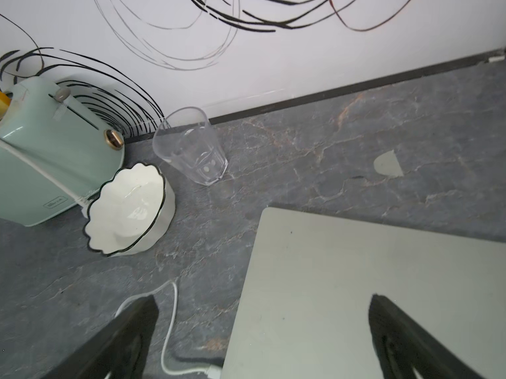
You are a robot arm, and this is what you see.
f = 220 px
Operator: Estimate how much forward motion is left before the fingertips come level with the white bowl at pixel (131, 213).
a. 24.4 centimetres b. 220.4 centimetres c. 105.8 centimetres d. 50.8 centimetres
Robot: a
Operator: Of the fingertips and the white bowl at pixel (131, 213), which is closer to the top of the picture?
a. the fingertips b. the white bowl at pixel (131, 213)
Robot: b
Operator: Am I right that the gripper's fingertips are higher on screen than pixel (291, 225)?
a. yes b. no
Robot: b
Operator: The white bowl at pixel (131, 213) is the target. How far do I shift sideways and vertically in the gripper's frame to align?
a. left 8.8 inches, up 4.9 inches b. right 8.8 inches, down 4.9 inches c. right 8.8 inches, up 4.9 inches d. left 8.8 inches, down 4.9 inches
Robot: d
